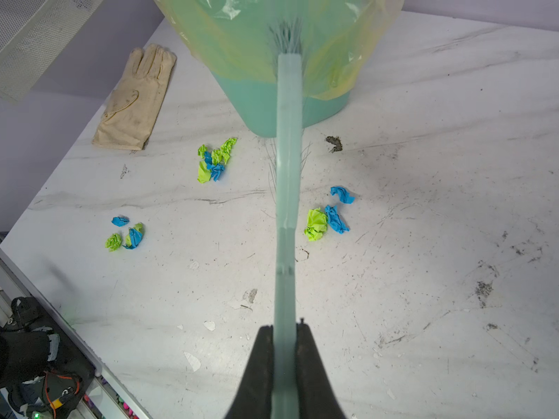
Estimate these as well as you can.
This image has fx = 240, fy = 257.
the point at [457, 379] camera depth: 254 mm
depth reading for the mint brush at [288, 182]: 93 mm
the cream glove at [135, 97] vs the point at [287, 201] closest: the point at [287, 201]
deeper of the point at [7, 204] and the point at [378, 289]: the point at [7, 204]
depth at the white marbled table at [459, 217]: 297 mm
nearer the camera, the point at [430, 232] or the point at [45, 228]: the point at [430, 232]
